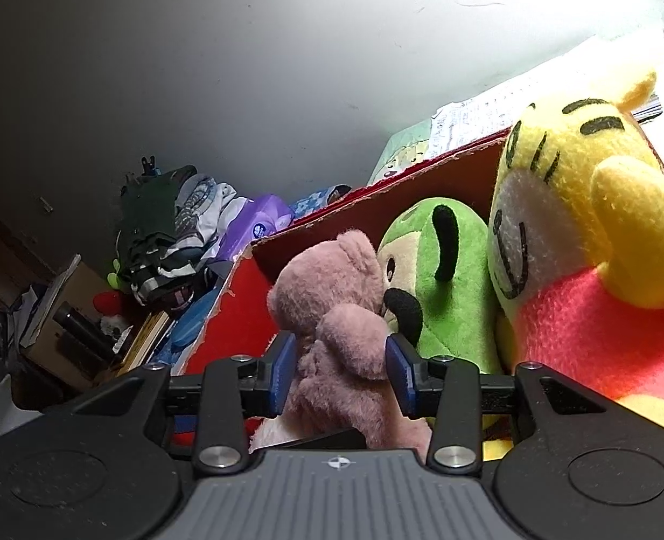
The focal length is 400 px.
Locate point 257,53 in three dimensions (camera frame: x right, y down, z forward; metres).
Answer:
(-0.136, -0.384, 0.634)

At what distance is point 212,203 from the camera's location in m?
0.772

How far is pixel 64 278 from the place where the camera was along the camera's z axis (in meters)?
1.079

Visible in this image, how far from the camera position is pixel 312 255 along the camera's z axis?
0.722ft

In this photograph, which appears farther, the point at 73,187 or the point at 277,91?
the point at 73,187

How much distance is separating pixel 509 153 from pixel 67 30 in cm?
105.2

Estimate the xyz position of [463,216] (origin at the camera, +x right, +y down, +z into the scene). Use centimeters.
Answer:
(7.2, -2.9, 21.1)

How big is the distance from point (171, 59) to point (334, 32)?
365 millimetres

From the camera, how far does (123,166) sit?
1.022 m

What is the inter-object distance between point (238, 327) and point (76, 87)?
0.961 m

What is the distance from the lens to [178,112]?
0.799m

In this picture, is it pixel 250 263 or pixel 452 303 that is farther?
pixel 250 263

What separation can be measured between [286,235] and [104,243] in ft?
4.746

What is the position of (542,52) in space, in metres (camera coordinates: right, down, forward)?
(0.309, -0.314, 0.465)

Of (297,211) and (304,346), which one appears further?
(297,211)

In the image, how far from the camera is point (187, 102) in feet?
2.529

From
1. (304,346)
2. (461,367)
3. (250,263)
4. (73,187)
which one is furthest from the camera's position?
(73,187)

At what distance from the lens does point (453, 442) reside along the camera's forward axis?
6.3cm

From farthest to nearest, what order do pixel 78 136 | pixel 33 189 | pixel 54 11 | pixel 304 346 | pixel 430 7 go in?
1. pixel 33 189
2. pixel 78 136
3. pixel 54 11
4. pixel 430 7
5. pixel 304 346

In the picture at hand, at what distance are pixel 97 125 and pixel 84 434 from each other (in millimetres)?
1138

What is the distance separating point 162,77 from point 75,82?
34.1 cm

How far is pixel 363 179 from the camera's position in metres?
0.783

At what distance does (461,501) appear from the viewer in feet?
0.160
